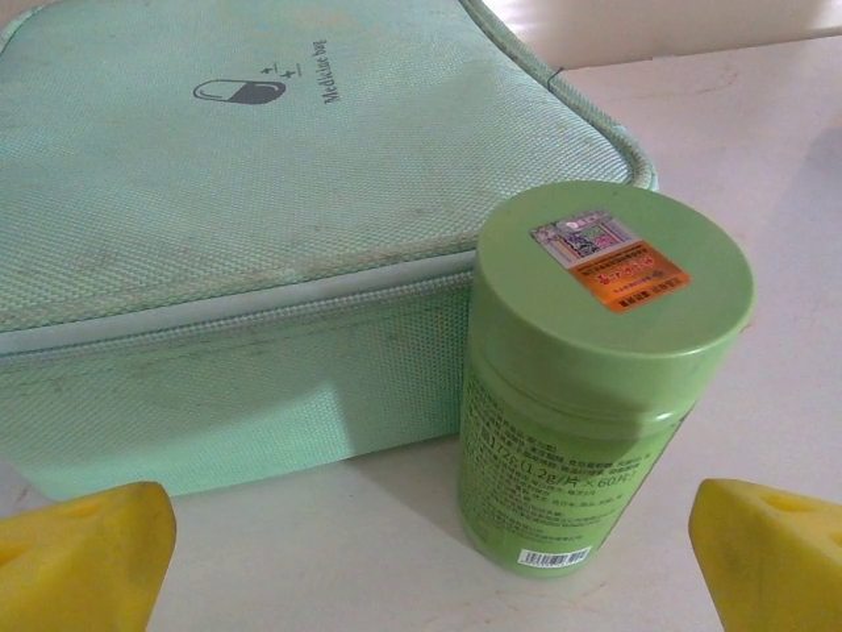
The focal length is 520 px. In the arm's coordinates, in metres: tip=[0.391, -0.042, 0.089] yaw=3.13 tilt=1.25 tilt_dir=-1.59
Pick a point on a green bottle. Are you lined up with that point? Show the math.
Green bottle: at (592, 370)
Going straight down, the gripper lands at: (432, 628)
Gap right in the image ≈ 0.026 m
Gap up in the image ≈ 0.008 m
Image right, in the arm's axes = (cos(yaw), sin(yaw)) = (cos(3.13), sin(3.13)) = (-1.000, 0.012)
Image up, in the arm's axes = (-sin(yaw), cos(yaw)) = (-0.012, -1.000)
Move = gap right × image right + gap up × image up = 0.026 × (-1.000, 0.012) + 0.008 × (-0.012, -1.000) = (-0.026, -0.008) m
Goal = tip + move = (0.391, -0.042) + (-0.026, -0.008) = (0.365, -0.050) m
Distance to move = √((-0.026)² + (-0.008)²) = 0.027 m
Lined up (within 0.02 m)? 0.027 ≥ 0.02, so no
